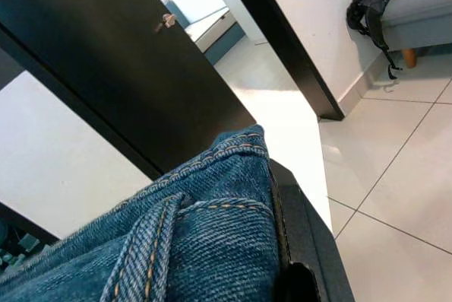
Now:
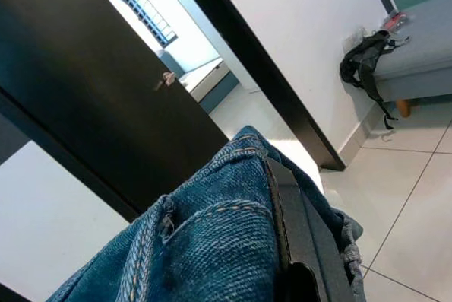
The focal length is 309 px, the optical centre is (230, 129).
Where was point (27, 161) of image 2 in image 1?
[24, 91]
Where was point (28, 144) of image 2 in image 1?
[23, 74]
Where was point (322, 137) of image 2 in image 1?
[323, 85]
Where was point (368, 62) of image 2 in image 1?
[377, 6]
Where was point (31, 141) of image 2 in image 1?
[26, 71]
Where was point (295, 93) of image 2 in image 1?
[297, 37]
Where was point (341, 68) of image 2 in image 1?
[348, 13]
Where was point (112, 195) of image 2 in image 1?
[108, 130]
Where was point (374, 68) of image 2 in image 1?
[382, 12]
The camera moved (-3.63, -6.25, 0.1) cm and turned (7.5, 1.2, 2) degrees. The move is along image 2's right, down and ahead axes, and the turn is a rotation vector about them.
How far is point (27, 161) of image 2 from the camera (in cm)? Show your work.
Same point in image 1: (24, 91)
Lens distortion: small
Without the rotation = (24, 91) rotated by (-7.5, -1.2, -2) degrees = (15, 139)
Shift in y = 139 - 161 = -22 px
Pixels from centre = 139 - 129 = 10 px
Depth = (focal length × move down - pixels from centre × move ahead) / shift = (309 × (-6.25) - 10 × 0.1) / (-22) = (-1931.25 - 1) / (-22) = -1932.25 / (-22) = 87.8 cm
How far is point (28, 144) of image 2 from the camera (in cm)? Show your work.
Same point in image 1: (23, 74)
Lens distortion: small
Without the rotation = (23, 74) rotated by (-7.5, -1.2, -2) degrees = (15, 122)
Shift in y = 122 - 144 = -22 px
Pixels from centre = 122 - 129 = -7 px
Depth = (focal length × move down - pixels from centre × move ahead) / shift = (309 × (-6.25) - (-7) × 0.1) / (-22) = (-1931.25 - (-0.7)) / (-22) = -1930.55 / (-22) = 87.8 cm
